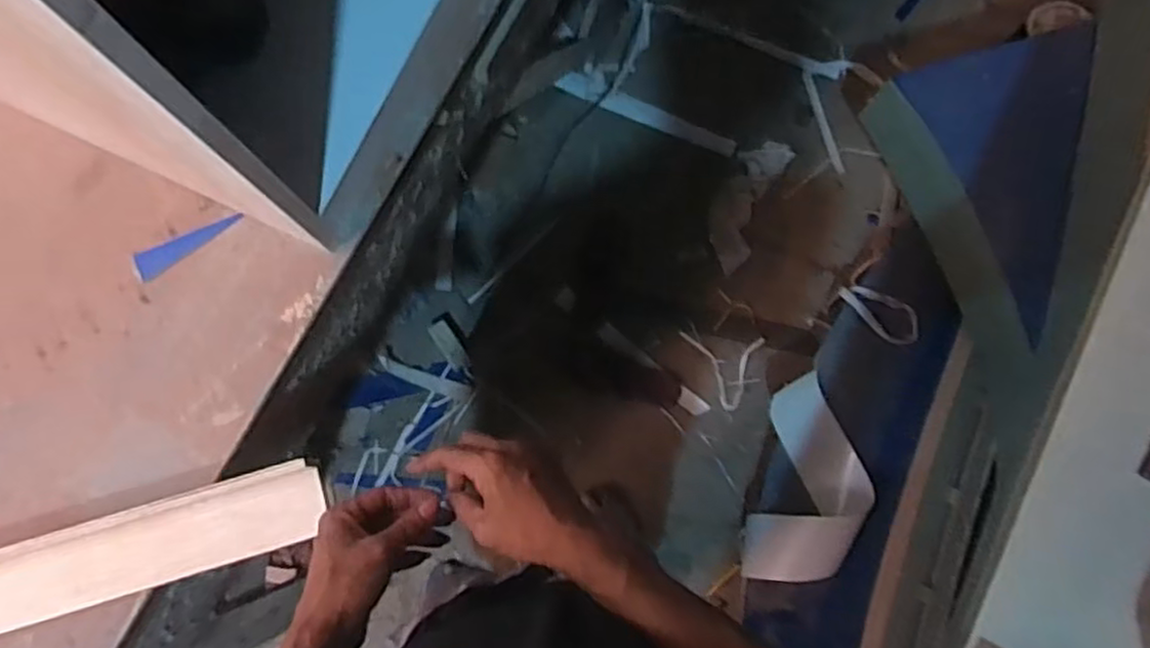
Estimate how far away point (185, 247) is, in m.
0.739
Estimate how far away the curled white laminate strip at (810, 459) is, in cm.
133.7
